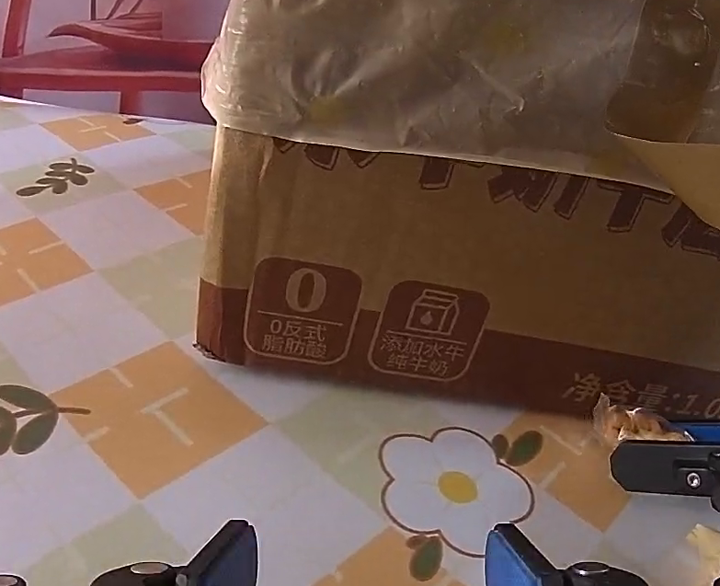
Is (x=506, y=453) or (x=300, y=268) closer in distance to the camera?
(x=300, y=268)

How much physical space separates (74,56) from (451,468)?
1.761 feet

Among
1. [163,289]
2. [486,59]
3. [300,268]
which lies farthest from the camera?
[163,289]

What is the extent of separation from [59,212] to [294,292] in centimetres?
15.3

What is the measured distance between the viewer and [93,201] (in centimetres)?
32.2

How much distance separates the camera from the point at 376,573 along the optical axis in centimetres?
19.2

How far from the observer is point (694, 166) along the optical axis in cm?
17.4

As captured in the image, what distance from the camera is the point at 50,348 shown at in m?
0.235

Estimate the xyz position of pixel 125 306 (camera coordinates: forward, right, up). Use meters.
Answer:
(0.264, -0.093, -0.004)

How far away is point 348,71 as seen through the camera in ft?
0.585

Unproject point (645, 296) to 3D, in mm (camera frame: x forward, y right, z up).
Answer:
(230, 101, 0)

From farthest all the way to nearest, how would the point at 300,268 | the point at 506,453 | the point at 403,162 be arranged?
the point at 506,453 > the point at 300,268 > the point at 403,162

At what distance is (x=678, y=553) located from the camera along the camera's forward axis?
21.6cm

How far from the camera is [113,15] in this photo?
1.876 feet

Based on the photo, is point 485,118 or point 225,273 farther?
point 225,273

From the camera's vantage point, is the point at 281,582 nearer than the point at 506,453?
Yes

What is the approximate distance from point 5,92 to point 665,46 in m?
0.573

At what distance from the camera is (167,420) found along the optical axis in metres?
0.222

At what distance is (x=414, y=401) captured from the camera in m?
0.255

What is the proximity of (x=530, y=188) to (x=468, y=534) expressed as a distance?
0.112m

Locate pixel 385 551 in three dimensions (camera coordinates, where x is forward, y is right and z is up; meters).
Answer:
(0.199, 0.008, -0.078)

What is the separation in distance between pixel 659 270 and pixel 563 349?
4.6 cm
